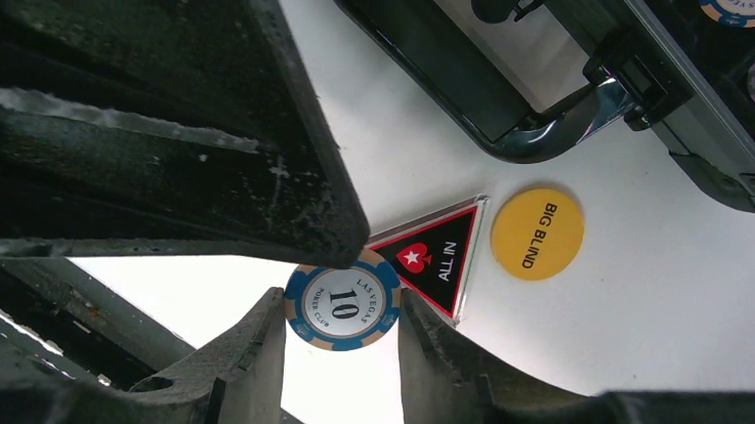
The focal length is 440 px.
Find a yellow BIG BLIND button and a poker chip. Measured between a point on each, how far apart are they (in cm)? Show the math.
Yellow BIG BLIND button: pixel (536, 232), depth: about 22.0 cm
Poker chip: pixel (340, 301), depth: about 14.6 cm
Gap across the image: about 10.0 cm
Depth gap = 22.0 - 14.6 = 7.4 cm
Straight-line distance = sqrt(gap across the image^2 + depth gap^2) = sqrt(10.0^2 + 7.4^2) = 12.4 cm
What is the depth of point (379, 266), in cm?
14.3
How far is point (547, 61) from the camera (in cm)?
20.3
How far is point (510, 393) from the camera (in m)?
0.07
